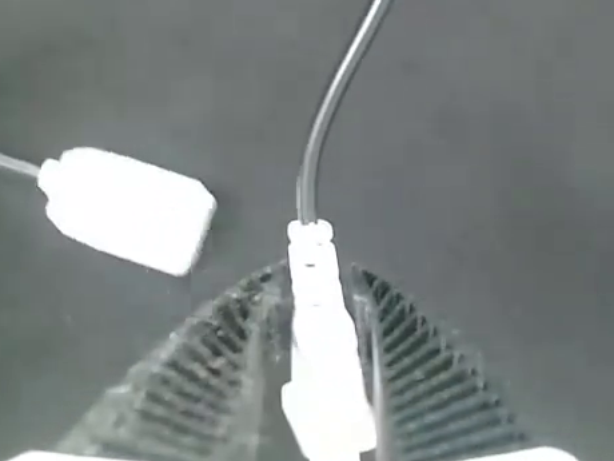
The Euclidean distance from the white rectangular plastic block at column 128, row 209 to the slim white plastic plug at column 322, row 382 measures 5 inches.
